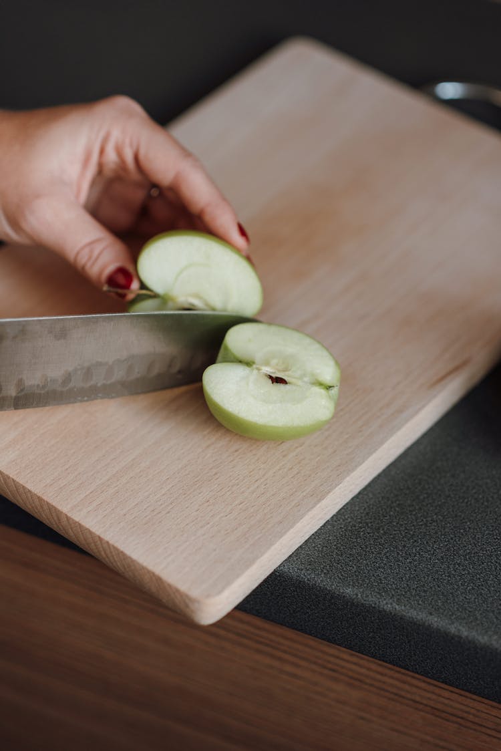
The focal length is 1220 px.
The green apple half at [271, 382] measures 6.8 cm across.
